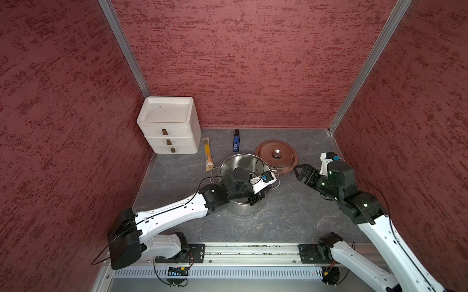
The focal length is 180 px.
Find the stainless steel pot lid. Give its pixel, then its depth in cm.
(281, 155), 106.8 cm
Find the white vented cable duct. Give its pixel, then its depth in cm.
(152, 271), 71.0 cm
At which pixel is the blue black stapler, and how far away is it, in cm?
(237, 135), 113.3 cm
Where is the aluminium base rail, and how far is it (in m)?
(217, 254), 0.765 m
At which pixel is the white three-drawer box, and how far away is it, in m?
(169, 124), 0.914 m
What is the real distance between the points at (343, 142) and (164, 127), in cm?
108.4
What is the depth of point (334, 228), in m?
0.826
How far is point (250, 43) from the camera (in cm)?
83.6
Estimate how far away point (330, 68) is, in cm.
93.4
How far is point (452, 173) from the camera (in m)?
0.561
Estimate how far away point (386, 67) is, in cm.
82.1
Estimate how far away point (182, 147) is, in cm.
104.8
